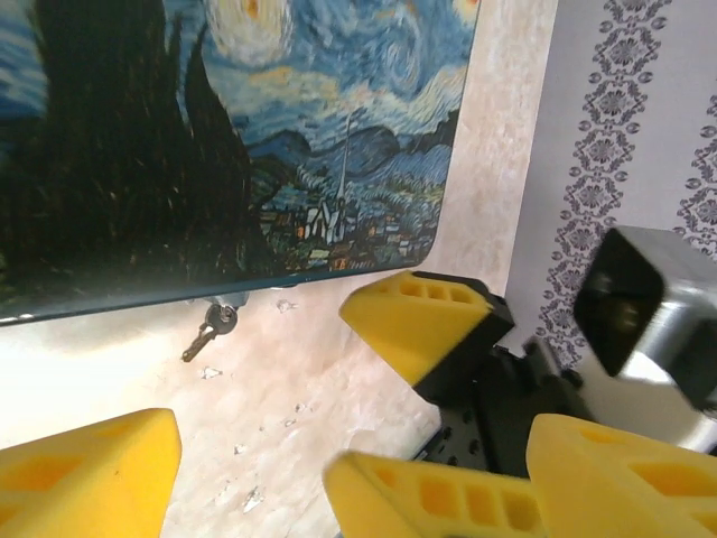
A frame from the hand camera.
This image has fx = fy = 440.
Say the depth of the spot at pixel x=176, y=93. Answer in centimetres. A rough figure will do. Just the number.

8

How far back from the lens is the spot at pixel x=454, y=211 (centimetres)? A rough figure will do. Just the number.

39

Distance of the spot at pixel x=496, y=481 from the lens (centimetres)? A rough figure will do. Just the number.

12

